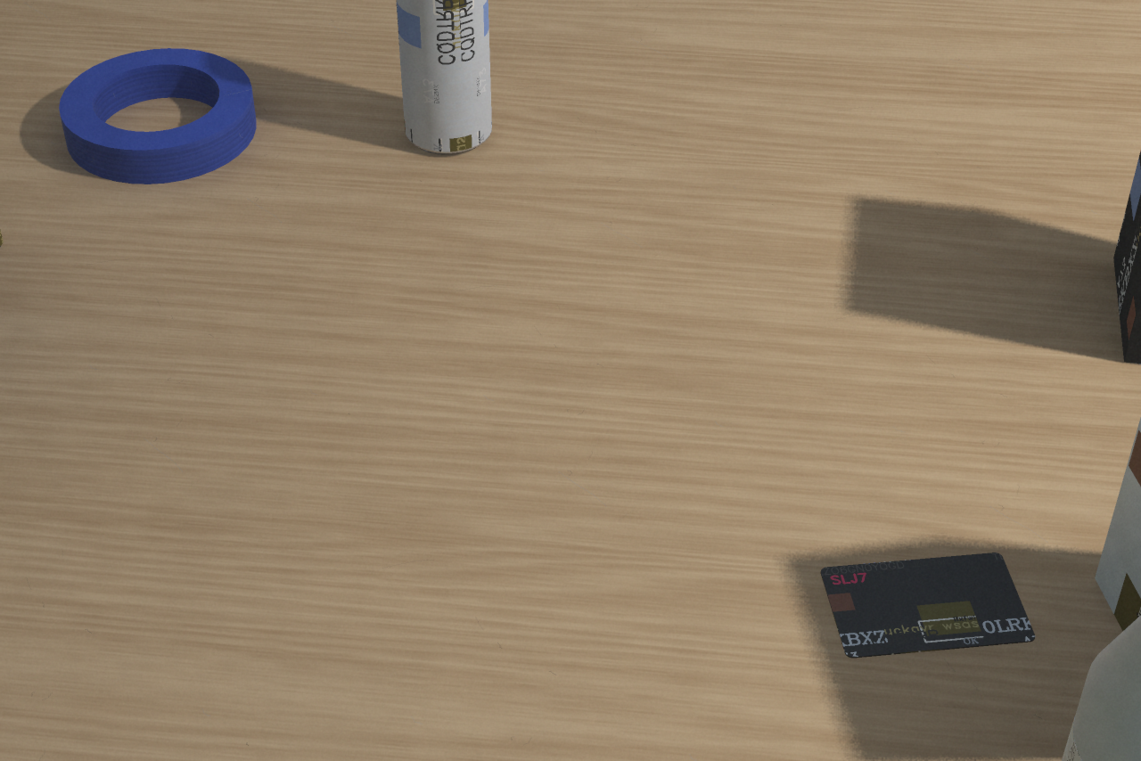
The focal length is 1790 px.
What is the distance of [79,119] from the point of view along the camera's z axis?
1.07 meters

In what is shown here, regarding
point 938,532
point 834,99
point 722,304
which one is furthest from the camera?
point 834,99

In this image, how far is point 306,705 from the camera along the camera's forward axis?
76.5 cm

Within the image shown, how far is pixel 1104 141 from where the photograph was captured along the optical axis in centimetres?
109.5

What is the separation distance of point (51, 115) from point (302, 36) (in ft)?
0.57

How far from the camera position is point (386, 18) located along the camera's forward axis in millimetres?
1205

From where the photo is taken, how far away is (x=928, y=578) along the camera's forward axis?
2.690ft

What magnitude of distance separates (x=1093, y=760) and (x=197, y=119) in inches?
26.62

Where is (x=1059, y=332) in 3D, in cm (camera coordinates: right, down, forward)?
(26.1, -2.5, 95.5)

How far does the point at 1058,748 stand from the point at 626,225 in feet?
1.34

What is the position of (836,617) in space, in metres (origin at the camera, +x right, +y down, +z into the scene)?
(0.119, 0.106, 0.802)

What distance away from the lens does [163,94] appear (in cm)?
112.7

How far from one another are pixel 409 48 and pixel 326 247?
128 millimetres

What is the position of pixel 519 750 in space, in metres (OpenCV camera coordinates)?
(-0.021, 0.154, 0.747)

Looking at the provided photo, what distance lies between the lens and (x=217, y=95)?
1105 mm

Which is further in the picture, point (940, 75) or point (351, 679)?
point (940, 75)

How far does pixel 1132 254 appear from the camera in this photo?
947 mm

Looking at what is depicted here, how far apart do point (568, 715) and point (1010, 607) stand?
20.8 centimetres

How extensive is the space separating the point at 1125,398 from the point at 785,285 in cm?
19.0

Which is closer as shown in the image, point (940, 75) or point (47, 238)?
point (47, 238)

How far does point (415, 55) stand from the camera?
1.04m

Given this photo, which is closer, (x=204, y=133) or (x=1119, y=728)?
(x=1119, y=728)

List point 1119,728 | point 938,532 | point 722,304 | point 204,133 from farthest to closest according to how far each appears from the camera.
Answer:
point 204,133 > point 722,304 > point 938,532 > point 1119,728
